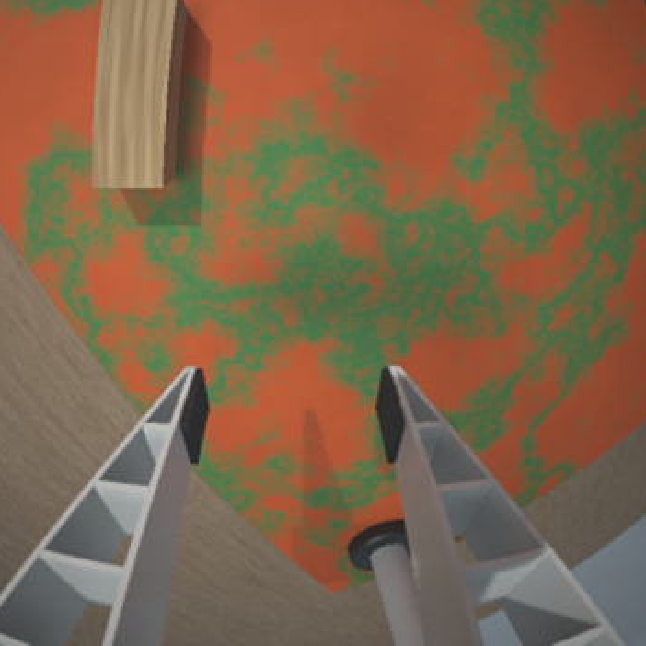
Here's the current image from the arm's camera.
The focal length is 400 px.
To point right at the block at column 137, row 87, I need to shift 7.6 cm left and 9.5 cm up.
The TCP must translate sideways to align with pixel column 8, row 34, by 17.9 cm left.
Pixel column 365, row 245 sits 16.0 cm from the gripper's fingertips.
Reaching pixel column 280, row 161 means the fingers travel 0.7 cm left, 4.6 cm up and 15.0 cm forward.
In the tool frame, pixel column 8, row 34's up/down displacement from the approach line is 15.2 cm up.
